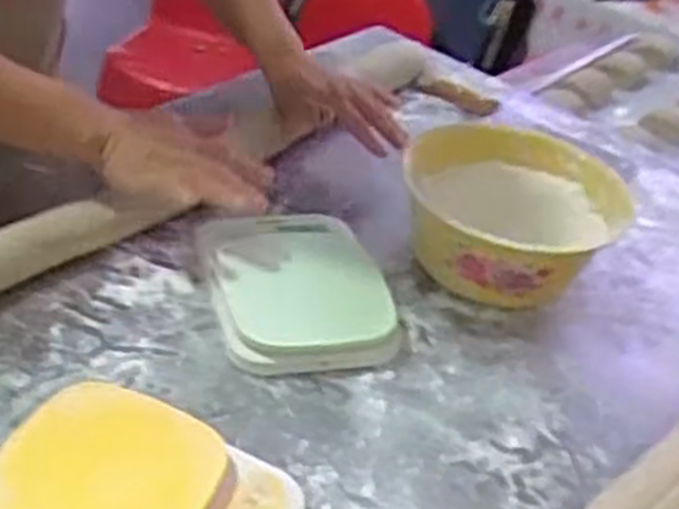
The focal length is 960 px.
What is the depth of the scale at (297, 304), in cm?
85.0
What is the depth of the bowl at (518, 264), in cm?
90.5
